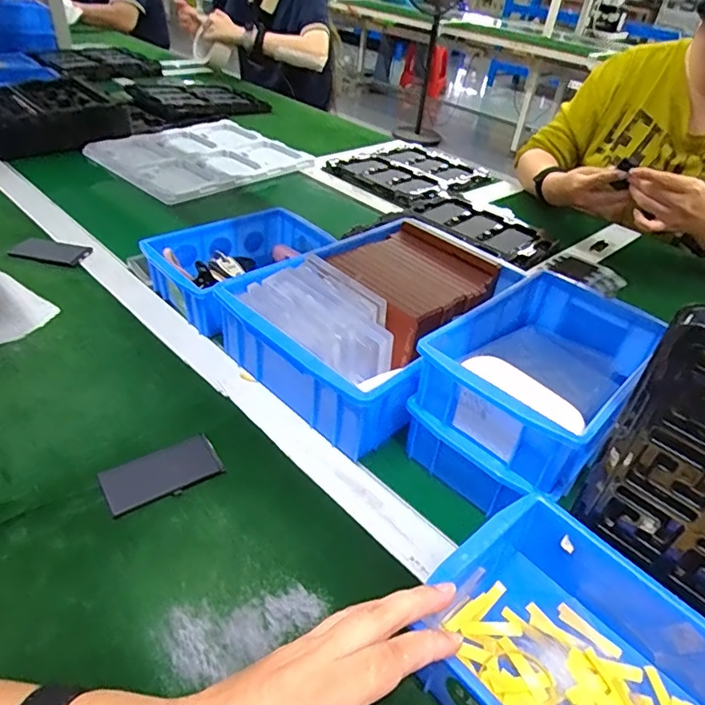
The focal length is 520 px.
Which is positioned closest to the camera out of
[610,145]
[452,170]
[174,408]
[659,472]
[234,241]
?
[659,472]

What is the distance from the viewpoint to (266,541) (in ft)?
1.257

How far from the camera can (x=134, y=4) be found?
2.131 meters

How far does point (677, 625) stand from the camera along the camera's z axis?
319 millimetres

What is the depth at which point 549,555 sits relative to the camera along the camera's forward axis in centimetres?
36.4

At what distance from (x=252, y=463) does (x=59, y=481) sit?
0.146 m

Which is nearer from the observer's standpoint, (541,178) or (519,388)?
(519,388)

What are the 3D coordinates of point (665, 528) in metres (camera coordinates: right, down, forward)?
(0.181, 0.102, 0.303)

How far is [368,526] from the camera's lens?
0.400 metres

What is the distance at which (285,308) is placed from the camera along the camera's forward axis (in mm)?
494

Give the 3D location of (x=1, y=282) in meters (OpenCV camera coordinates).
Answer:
(-0.414, -0.083, 0.618)

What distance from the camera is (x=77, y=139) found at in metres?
1.022

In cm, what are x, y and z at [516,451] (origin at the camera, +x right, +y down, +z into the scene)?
(11.3, 6.9, 36.3)

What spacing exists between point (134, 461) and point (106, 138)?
2.903ft

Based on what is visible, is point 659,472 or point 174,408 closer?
point 659,472

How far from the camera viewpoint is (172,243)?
2.029ft

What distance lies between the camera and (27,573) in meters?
0.346

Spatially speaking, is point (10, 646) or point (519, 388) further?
point (519, 388)

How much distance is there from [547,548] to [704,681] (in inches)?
4.27

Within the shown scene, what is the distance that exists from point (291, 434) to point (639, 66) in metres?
0.919

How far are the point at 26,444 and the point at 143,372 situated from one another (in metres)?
0.117

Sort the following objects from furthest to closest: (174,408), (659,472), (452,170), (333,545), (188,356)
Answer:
1. (452,170)
2. (188,356)
3. (174,408)
4. (333,545)
5. (659,472)

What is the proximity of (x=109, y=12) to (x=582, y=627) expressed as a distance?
255.2cm
